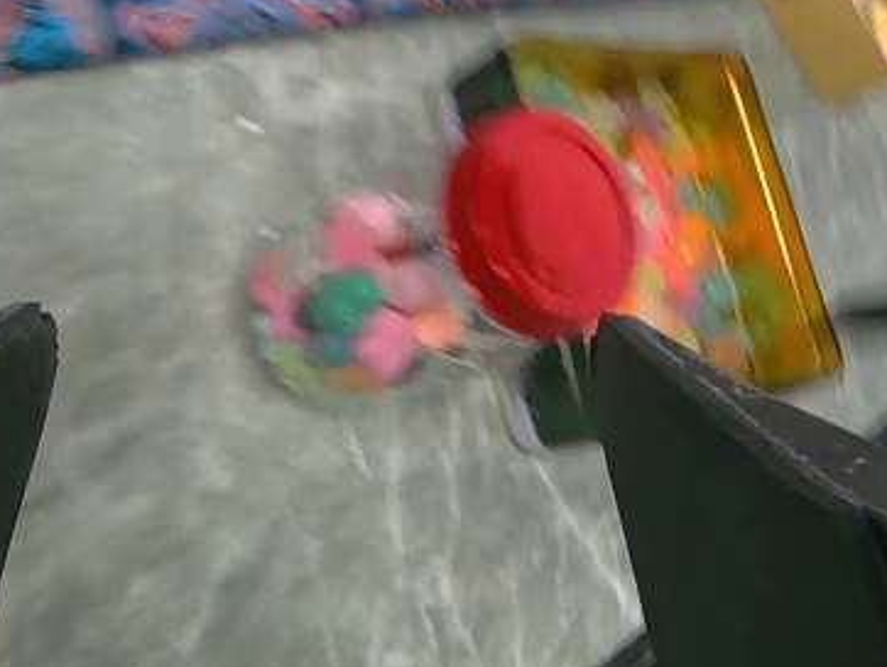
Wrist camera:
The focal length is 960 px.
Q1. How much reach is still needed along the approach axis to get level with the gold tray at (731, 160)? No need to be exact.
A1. 26 cm

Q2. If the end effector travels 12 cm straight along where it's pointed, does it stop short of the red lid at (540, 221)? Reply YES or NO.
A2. NO

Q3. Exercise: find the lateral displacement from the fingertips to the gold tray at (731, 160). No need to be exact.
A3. 20 cm to the right

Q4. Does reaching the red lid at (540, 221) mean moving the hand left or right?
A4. Right

